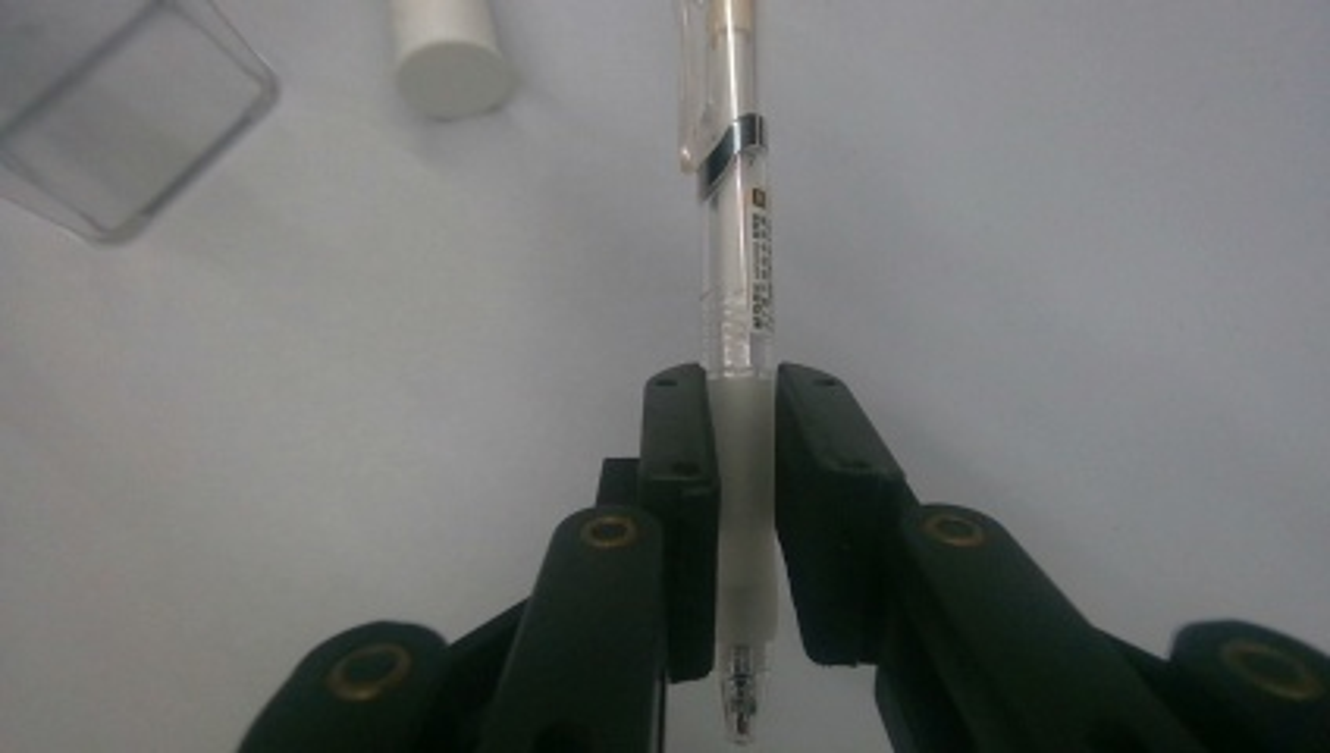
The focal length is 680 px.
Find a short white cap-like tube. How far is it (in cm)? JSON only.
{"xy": [456, 70], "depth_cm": 15.8}
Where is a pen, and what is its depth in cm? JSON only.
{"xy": [723, 133], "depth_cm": 9.7}
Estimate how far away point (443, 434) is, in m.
0.155
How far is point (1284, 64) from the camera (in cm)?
18.4
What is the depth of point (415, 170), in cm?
17.0
